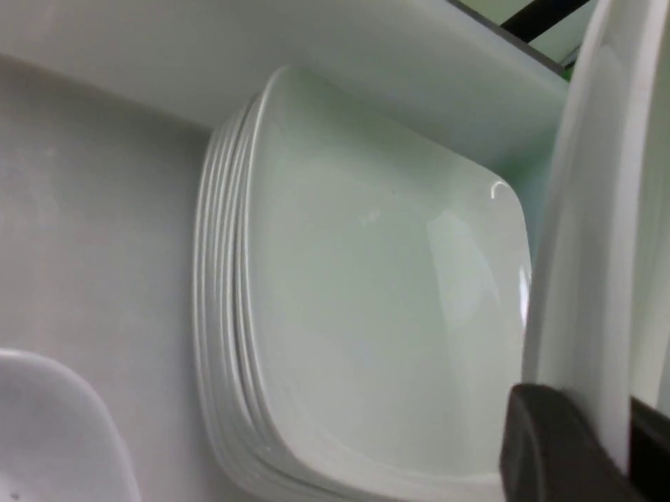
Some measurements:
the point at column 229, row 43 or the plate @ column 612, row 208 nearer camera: The plate @ column 612, row 208.
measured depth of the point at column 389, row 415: 33.7 cm.
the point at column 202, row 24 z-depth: 35.8 cm.
